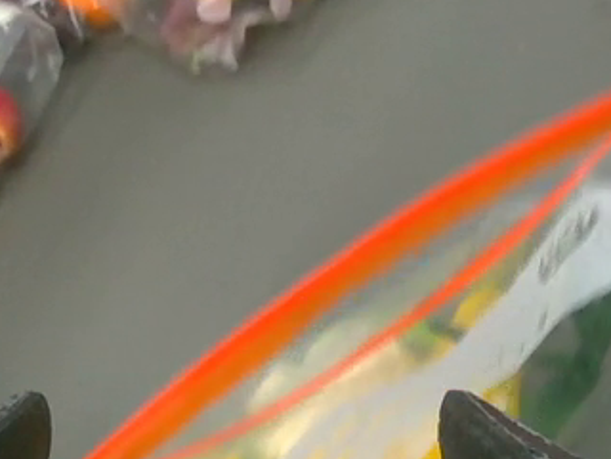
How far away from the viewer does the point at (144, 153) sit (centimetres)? 58.7 cm.
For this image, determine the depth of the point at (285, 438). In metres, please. 0.232 m.
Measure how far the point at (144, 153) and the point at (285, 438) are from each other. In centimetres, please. 39.4 cm.
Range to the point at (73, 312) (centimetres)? 52.0 cm.
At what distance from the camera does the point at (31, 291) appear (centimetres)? 54.2 cm.
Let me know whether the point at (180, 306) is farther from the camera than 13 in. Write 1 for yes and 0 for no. 1
